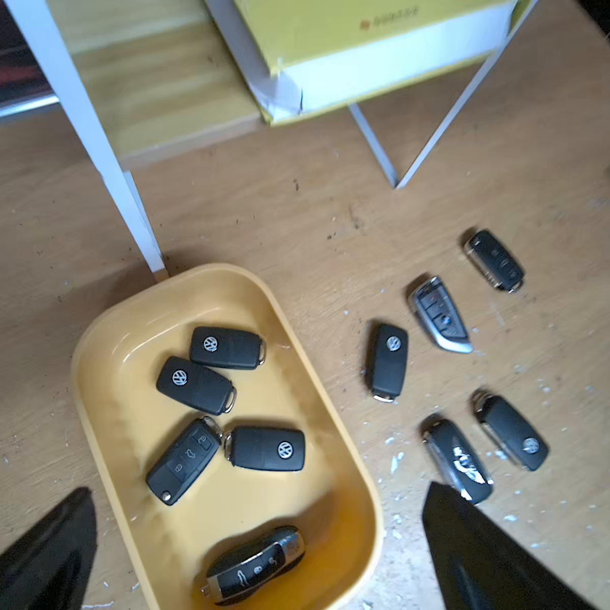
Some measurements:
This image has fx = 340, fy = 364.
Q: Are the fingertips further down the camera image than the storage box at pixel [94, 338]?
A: yes
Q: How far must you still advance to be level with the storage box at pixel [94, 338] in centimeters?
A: 16.7 centimeters
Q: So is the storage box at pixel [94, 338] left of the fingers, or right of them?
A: left
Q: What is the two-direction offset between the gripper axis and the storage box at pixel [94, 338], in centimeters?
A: left: 12.7 centimeters / down: 5.3 centimeters
